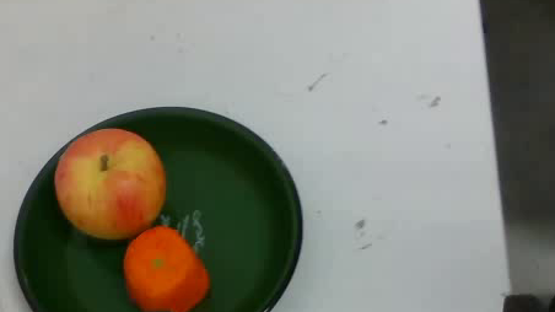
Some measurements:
Question: If this photo were rotated 180 degrees, would the apple end up right of centre?
Answer: Yes.

Question: Which side of centre would the apple appear on in a copy of this photo wrongly mirrored left-to-right once, left or right?
Answer: Right.

